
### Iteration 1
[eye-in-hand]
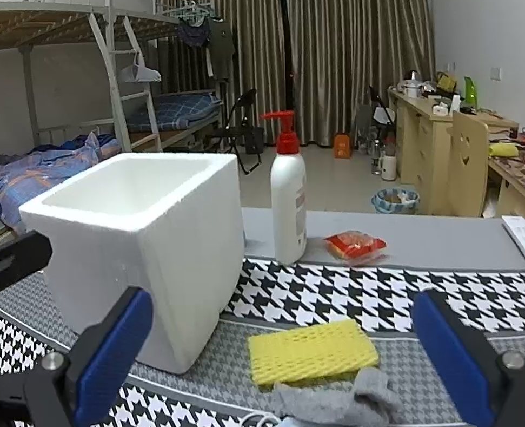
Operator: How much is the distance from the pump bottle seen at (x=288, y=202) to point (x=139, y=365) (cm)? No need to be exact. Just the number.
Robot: 25
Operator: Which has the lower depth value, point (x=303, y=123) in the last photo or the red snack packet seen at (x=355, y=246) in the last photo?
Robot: red snack packet seen at (x=355, y=246) in the last photo

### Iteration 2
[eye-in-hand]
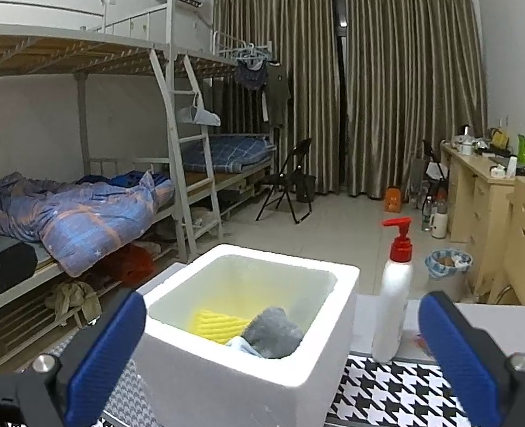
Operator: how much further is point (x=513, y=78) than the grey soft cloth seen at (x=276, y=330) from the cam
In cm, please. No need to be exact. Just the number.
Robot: 173
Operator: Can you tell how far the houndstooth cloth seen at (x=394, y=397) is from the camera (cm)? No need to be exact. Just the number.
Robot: 33
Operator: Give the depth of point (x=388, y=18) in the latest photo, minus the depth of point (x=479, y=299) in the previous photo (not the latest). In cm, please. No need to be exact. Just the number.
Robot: 272
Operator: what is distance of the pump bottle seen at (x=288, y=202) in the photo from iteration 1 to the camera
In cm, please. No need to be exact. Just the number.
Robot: 40
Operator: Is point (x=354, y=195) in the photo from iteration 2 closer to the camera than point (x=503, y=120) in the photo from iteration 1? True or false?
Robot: False
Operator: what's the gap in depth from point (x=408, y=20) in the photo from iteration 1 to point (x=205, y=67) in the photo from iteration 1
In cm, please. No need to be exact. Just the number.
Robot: 75
